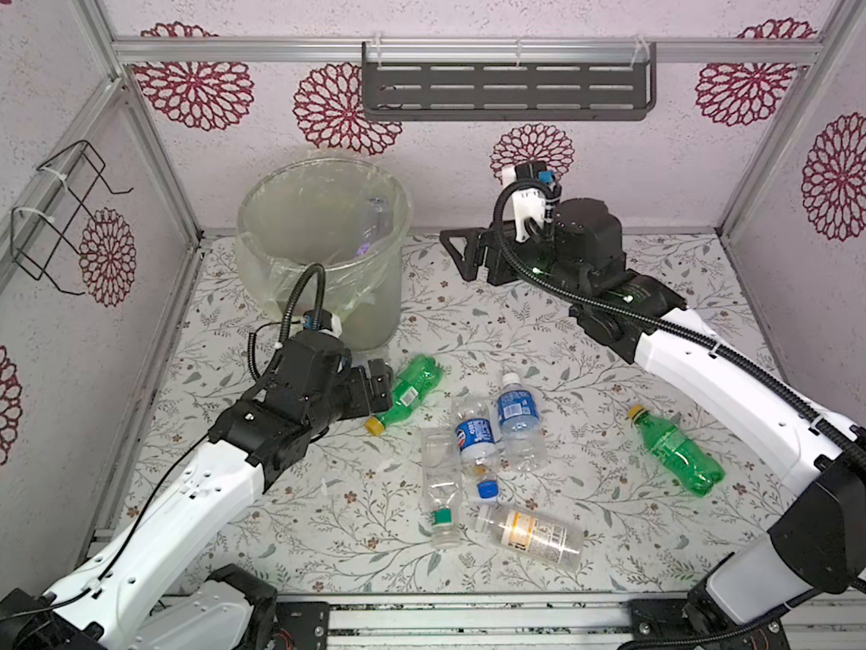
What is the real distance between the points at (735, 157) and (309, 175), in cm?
84.6
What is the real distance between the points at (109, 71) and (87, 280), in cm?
35.3
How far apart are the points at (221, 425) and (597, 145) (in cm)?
88.0
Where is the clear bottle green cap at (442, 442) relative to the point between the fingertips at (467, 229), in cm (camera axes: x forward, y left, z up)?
12.6, 3.2, -32.0
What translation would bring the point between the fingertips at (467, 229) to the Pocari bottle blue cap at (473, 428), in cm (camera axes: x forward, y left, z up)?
12.4, -1.6, -29.9
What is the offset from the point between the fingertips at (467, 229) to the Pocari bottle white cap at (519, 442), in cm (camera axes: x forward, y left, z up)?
17.8, -9.7, -33.5
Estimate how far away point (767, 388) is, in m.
0.484
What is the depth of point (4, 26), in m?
0.723
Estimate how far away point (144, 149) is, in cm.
106.5
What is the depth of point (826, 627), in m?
0.772
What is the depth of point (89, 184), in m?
0.853
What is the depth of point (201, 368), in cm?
102.1
